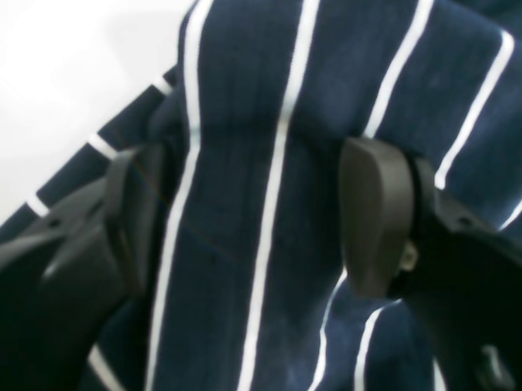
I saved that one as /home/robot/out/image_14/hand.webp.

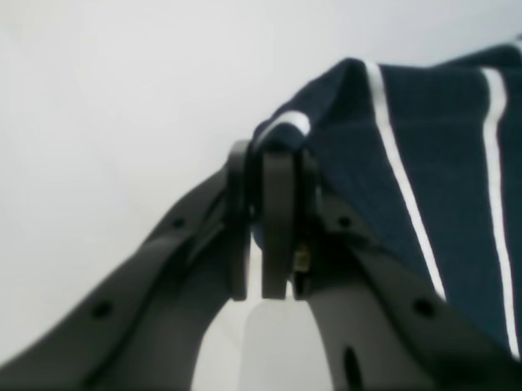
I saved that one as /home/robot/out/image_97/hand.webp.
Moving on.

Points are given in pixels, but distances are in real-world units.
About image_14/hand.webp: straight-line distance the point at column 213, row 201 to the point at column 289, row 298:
1.4 in.
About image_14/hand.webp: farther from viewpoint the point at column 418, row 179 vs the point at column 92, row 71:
The point at column 92, row 71.
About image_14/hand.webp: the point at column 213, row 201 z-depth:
3.9 in.
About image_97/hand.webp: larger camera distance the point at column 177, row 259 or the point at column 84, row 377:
The point at column 177, row 259.
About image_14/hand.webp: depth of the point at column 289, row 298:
4.2 in.
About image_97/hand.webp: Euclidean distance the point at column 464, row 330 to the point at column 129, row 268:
2.4 in.
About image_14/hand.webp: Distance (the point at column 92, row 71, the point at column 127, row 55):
0.5 in.
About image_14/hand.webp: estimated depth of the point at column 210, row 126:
3.9 in.
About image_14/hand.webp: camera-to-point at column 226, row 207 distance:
3.9 in.
